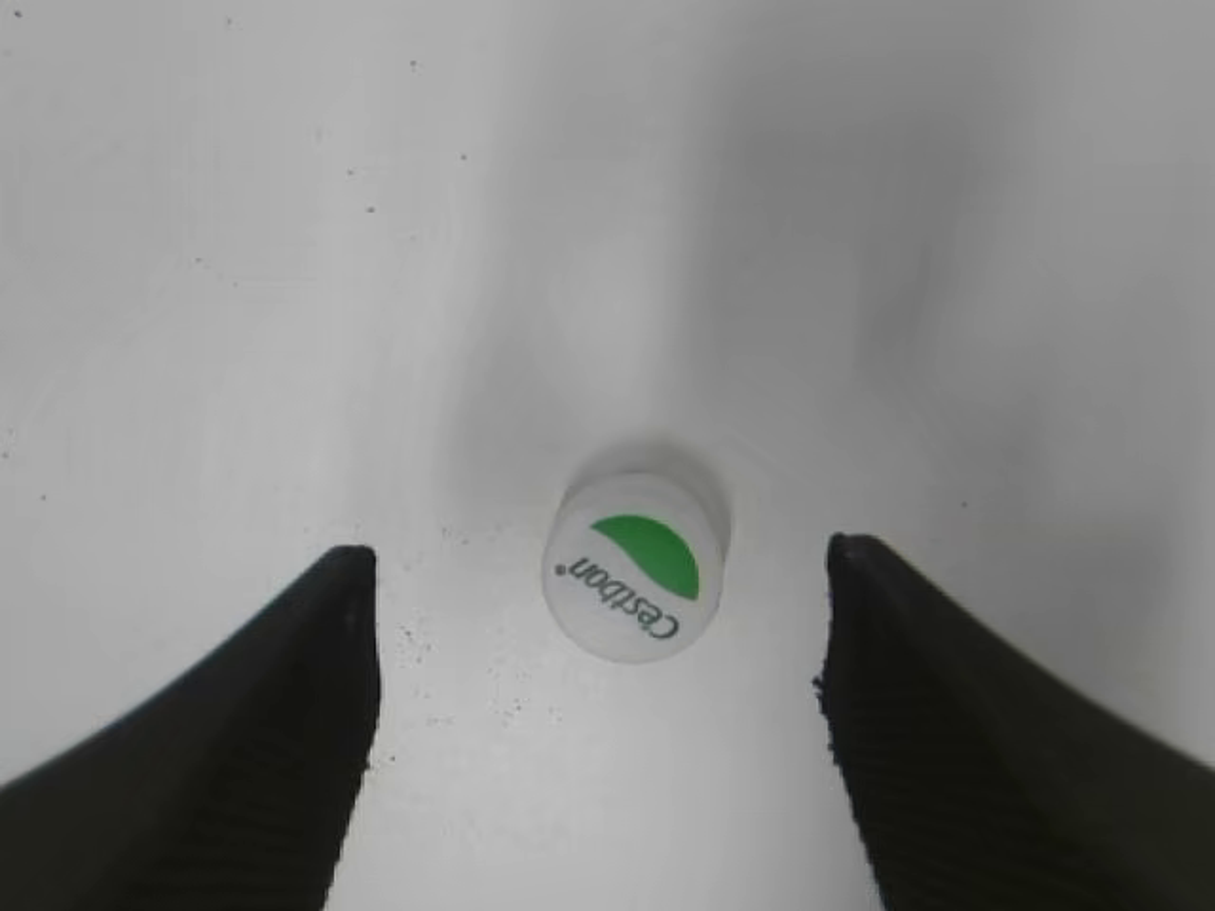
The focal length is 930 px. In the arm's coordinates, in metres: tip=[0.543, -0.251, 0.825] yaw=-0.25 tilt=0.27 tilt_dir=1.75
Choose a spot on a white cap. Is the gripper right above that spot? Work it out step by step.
White cap: pixel (635, 549)
Where the gripper would land: (620, 543)
Offset right in the image: about 0.002 m
Offset up in the image: about 0.000 m
Image right, in the arm's axes = (cos(yaw), sin(yaw)) = (cos(-0.25), sin(-0.25)) = (0.969, -0.247)
Image up, in the arm's axes = (-sin(yaw), cos(yaw)) = (0.247, 0.969)
Move = offset right * image right + offset up * image up = 0.002 * (0.969, -0.247) + 0.000 * (0.247, 0.969) = (0.002, 0.000) m
New position = tip + move = (0.543, -0.251) + (0.002, 0.000) = (0.545, -0.251) m
Distance to move = sqrt(0.002^2 + 0.000^2) = 0.002 m
Lined up (within 0.02 m)? 0.002 < 0.02, so yes
